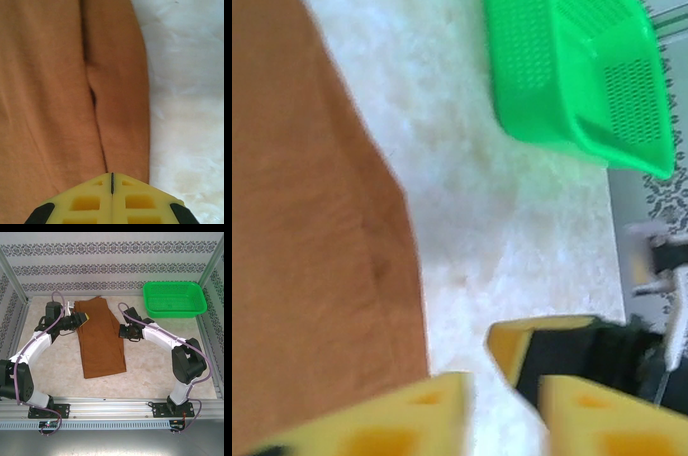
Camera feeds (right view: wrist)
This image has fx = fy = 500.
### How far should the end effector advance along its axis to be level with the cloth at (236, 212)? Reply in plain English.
Along the tool axis, the cloth at (236, 212) sits beyond the tool tip by 17.0 centimetres.

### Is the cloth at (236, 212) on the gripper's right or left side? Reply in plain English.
Relative to the end effector, the cloth at (236, 212) falls on the left.

